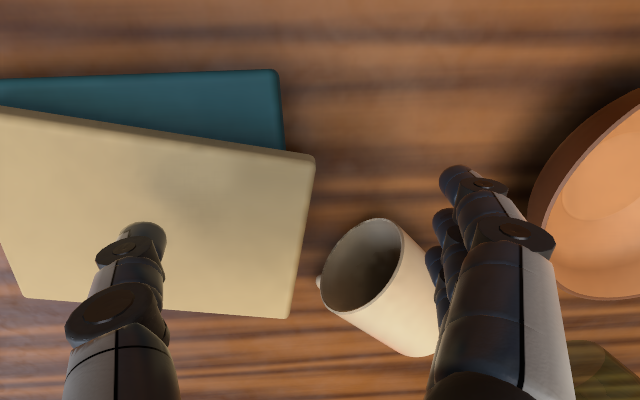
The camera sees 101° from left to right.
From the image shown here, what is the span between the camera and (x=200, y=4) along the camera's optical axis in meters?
0.175

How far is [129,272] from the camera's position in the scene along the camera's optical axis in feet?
0.307

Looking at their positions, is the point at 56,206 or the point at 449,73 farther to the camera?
the point at 449,73

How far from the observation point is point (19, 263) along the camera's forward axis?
183mm

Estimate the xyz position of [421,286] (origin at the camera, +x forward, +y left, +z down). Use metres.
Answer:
(0.195, -0.074, 0.063)

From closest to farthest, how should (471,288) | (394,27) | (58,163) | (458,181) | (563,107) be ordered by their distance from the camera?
1. (471,288)
2. (458,181)
3. (58,163)
4. (394,27)
5. (563,107)

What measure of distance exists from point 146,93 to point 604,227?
1.340 feet

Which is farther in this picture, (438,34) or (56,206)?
(438,34)

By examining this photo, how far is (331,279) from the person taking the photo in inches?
9.89

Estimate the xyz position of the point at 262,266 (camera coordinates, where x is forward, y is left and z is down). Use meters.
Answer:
(0.194, 0.042, 0.049)

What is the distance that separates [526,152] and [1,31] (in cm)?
40.3

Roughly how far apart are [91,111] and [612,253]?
1.496ft

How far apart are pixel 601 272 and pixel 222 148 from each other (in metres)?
0.360

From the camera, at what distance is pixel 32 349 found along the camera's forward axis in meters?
0.316

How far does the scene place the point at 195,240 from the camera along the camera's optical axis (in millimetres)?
181

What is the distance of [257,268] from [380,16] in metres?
0.197

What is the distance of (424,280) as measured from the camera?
19.8 cm

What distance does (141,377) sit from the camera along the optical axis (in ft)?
0.202

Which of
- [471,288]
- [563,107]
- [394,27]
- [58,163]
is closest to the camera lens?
[471,288]

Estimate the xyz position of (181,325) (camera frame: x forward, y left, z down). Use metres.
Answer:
(0.310, 0.161, 0.146)

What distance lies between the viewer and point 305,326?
32.1 centimetres

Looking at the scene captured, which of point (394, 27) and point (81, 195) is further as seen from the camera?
point (394, 27)

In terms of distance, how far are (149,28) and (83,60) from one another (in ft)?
0.177
